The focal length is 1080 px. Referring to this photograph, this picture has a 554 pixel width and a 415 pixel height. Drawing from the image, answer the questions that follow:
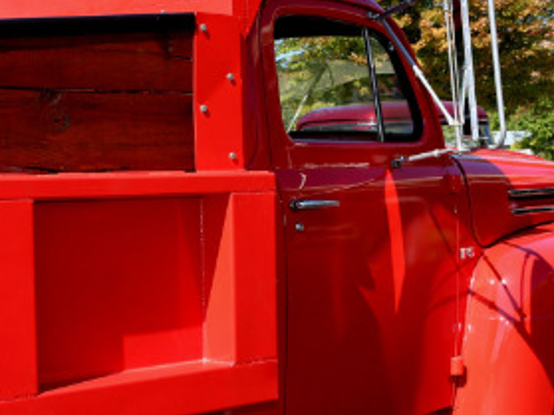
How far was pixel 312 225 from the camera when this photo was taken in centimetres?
341

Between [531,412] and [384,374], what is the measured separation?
65 cm

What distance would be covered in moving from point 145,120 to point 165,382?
70 centimetres

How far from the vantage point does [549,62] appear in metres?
22.2

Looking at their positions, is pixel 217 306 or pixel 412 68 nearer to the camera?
pixel 217 306

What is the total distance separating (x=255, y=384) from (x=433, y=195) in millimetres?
1273

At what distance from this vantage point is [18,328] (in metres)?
2.48

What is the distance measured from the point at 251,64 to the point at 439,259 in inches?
43.2

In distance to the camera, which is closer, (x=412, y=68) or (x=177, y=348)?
(x=177, y=348)

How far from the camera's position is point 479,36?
19751mm

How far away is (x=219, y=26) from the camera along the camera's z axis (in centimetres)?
302

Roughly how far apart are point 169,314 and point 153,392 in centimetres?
23

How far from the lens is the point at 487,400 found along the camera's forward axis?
3.94 meters

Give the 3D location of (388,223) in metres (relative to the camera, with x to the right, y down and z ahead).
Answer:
(0.38, 0.05, 3.70)

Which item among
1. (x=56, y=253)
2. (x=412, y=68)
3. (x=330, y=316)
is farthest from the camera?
(x=412, y=68)

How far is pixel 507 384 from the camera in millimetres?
3934

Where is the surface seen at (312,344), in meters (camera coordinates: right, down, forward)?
(0.11, 0.43, 3.41)

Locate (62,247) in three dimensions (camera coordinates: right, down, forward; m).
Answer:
(-0.52, 0.10, 2.63)

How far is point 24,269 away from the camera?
2.49m

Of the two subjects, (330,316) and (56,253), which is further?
(330,316)

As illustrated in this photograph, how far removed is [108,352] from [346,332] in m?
1.02

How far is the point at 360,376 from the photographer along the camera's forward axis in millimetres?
3583

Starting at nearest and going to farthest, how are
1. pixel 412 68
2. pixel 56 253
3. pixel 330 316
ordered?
1. pixel 56 253
2. pixel 330 316
3. pixel 412 68
